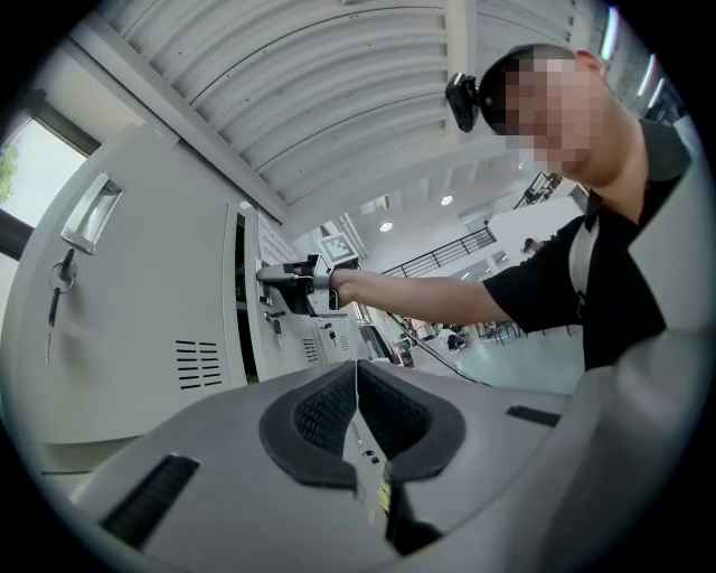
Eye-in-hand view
From the viewpoint of this photo, the spot at x=388, y=439 is 75 mm away.
The spot at x=427, y=365 is at a depth of 1828 mm.
When the spot at x=392, y=375 and the spot at x=300, y=400 are compared by camera distance, the farther is the spot at x=392, y=375.
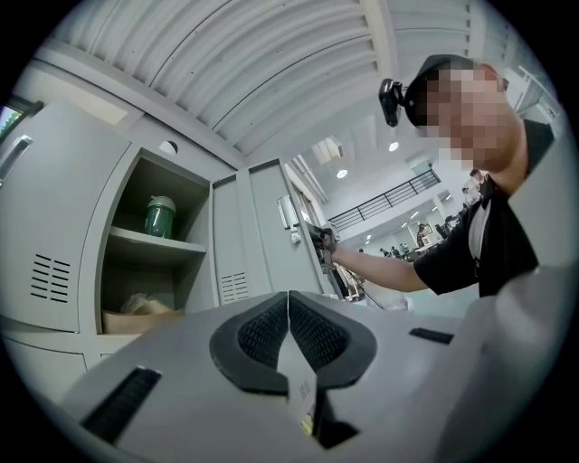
From the viewpoint of this photo, the spot at x=345, y=288 is 2130 mm away.
The spot at x=308, y=284 is at a depth of 271 mm.
When the spot at x=242, y=112 and the spot at x=366, y=216 are compared by camera distance, the farther is the spot at x=366, y=216.
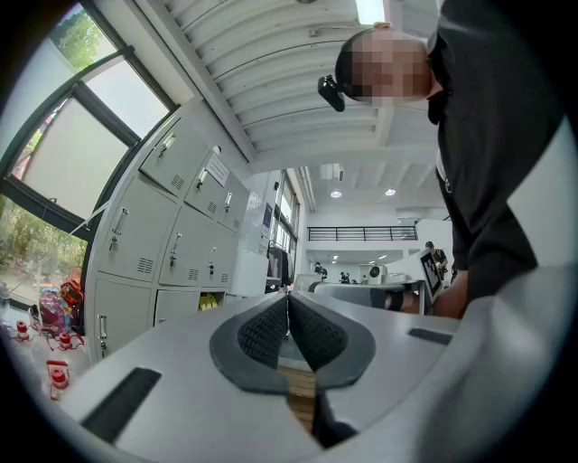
From the viewpoint of this photo, the spot at x=216, y=115 is 1273 mm away.
The spot at x=308, y=171 is at a depth of 5095 mm.
When the spot at x=261, y=223 and the spot at x=279, y=263 are compared by camera distance, the farther is the spot at x=279, y=263.
